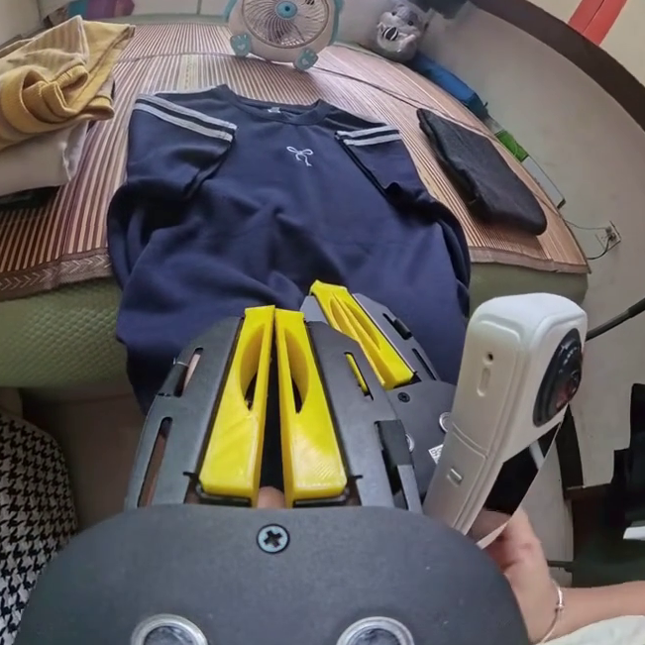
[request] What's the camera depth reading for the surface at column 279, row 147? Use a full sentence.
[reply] Along the camera's viewing axis, the surface at column 279, row 147 is 38.4 centimeters out.
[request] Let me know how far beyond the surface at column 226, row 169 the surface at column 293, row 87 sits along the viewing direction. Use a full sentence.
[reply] The additional distance from the camera to the surface at column 293, row 87, beyond the surface at column 226, row 169, is 19.1 centimeters.
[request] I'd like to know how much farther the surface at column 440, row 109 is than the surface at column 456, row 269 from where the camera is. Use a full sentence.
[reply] Relative to the surface at column 456, row 269, the surface at column 440, row 109 is further back by 47.7 centimeters.
